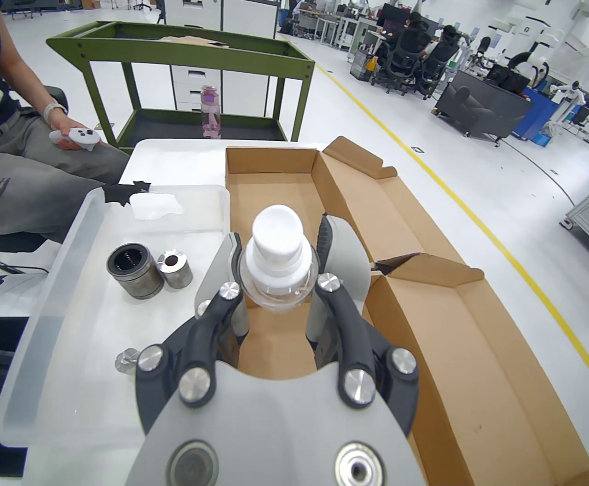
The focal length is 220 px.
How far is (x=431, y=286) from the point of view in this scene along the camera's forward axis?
0.37 m

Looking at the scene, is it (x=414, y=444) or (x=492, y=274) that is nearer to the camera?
(x=414, y=444)

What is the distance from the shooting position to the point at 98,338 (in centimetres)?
27.9

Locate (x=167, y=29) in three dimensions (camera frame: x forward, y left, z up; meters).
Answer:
(0.744, 0.439, 0.745)

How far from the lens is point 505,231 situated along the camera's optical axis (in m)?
1.61

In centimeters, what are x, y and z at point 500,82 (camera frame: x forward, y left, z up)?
(258.6, -280.6, 200.4)

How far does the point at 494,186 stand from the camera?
208.4 cm

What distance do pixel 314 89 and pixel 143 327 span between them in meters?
3.45

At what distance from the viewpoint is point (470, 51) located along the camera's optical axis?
11.104 ft

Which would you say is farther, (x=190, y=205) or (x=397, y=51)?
(x=397, y=51)

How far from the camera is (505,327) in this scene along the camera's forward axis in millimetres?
354

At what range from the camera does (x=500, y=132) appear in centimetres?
296.8

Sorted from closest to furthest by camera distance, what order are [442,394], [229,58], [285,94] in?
[442,394] → [229,58] → [285,94]

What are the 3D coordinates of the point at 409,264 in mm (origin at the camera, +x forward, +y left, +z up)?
(315, -177, -45)

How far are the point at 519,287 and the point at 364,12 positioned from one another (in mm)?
5753

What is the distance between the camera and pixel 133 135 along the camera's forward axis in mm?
885

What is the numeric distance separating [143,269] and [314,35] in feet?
22.43

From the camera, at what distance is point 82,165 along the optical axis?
0.56m

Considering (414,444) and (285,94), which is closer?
(414,444)

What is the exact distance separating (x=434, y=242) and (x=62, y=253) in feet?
2.09

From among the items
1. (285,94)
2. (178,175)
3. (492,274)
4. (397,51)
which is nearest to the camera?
(178,175)

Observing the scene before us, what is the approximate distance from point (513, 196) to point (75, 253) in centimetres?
312.0

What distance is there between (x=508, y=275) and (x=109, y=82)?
3977 mm
